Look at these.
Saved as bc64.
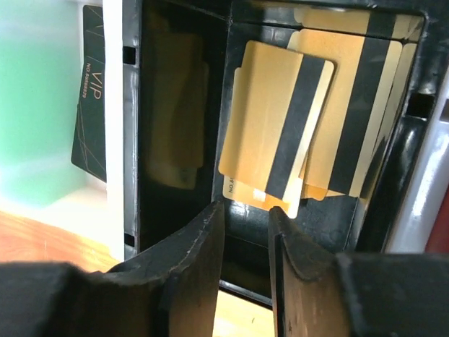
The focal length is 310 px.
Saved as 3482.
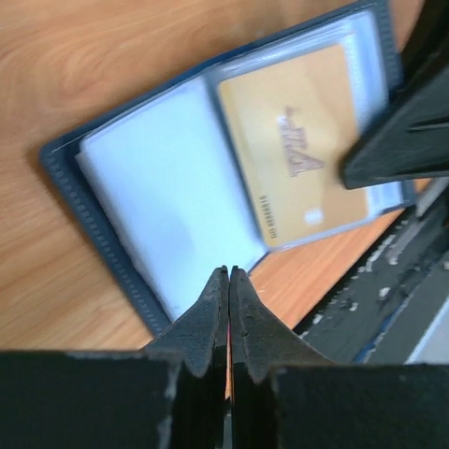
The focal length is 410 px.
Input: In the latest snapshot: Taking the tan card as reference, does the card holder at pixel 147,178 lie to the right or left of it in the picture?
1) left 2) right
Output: 1
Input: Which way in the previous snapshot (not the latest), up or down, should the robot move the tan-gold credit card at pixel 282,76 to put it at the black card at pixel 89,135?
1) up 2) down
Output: 2
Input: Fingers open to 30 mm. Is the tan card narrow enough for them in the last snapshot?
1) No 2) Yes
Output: 1
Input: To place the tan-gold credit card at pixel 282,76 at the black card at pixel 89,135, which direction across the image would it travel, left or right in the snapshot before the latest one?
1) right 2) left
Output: 2
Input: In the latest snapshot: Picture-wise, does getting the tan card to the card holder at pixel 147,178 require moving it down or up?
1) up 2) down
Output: 2
